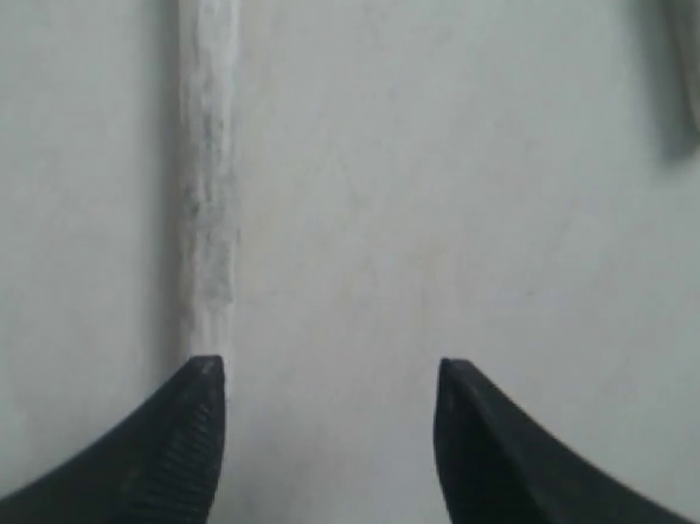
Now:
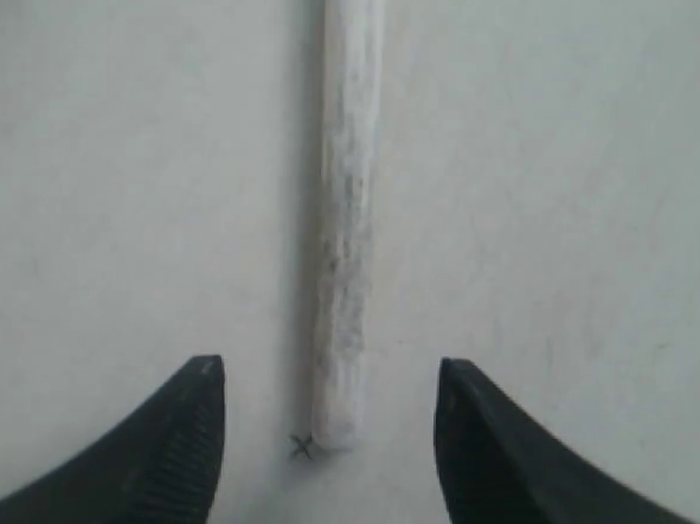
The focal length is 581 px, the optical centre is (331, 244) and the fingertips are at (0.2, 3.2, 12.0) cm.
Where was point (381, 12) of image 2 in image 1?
out of view
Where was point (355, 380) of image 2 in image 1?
[223, 331]
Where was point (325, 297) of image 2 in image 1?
[187, 244]
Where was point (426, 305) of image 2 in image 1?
[298, 253]
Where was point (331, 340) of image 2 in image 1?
[194, 290]
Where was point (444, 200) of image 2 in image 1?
[311, 144]
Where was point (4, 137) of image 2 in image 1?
out of view
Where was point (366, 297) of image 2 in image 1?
[232, 244]
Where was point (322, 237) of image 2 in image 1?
[182, 181]
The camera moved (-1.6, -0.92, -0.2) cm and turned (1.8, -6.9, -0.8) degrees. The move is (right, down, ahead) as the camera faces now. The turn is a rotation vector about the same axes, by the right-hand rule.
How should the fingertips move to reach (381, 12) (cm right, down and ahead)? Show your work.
Match in image 1: out of view, so can't triangulate
Depth ≈ 13.7 cm
Right of the camera = (x − centre x) × depth / focal length = (381 − 331) × 13.7 / 581 = 1.2 cm
Down from the camera = (y − centre y) × depth / focal length = (12 − 244) × 13.7 / 581 = -5.5 cm
From the fingertips = (right, down, depth) − fingertips = (1.2, -5.5, 13.7) − (0.2, 3.2, 12.0) = (1.0, -8.7, 1.7) cm
Would the fingertips close on that exact spot? no
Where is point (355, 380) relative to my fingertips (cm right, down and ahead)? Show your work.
Match in image 1: (223, 331)
Lens distortion: small
Without the rotation = (223, 331) rotated by (-1.8, 6.9, 0.8) degrees = (292, 347)
Disparity in x = 292 − 355 = -63 px
Pixels from centre = 292 − 331 = -39 px
Depth = (focal length × move right − pixels from centre × move ahead) / disparity = (581 × (-1.6) − (-39) × (-0.2)) / (-63) = (-929.6 − 7.8) / (-63) = -937.4 / (-63) = 14.9 cm
Right of the camera = (x − centre x) × depth / focal length = (355 − 331) × 14.9 / 581 = 0.6 cm
Down from the camera = (y − centre y) × depth / focal length = (380 − 244) × 14.9 / 581 = 3.5 cm
From the fingertips = (right, down, depth) − fingertips = (0.6, 3.5, 14.9) − (0.2, 3.2, 12.0) = (0.4, 0.3, 2.9) cm
Would the fingertips close on that exact spot? no
